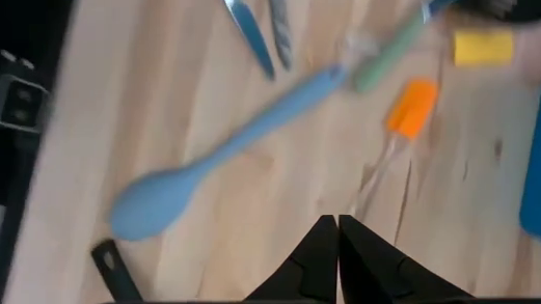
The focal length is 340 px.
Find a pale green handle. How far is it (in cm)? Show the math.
Pixel: (375, 68)
Opposite edges: (355, 88), (425, 19)
Size in the image = √((425 - 355)² + (88 - 19)²) = 98 px
Actual size ≈ 10.1 cm
Distance from the camera = focal length × actual size / size in the image = 340 × 10.1 / 98 = 35.0 cm
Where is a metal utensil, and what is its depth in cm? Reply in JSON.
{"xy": [239, 9], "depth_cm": 33.6}
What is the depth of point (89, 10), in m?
0.338
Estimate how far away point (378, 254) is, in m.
0.077
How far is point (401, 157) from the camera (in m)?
0.334
